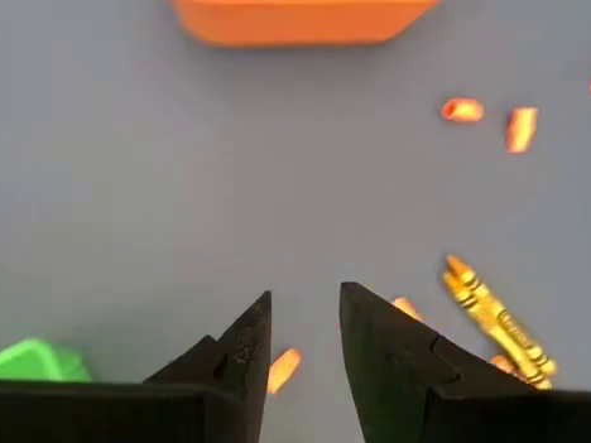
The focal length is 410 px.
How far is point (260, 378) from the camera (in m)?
0.080
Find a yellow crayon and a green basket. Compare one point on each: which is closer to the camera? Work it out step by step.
Yellow crayon: pixel (469, 278), depth ≈ 23.6 cm
Green basket: pixel (33, 360), depth ≈ 17.3 cm
Compare the depths: 17.3 < 23.6
Closer to the camera: green basket
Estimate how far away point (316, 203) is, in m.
0.236
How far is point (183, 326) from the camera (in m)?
0.226
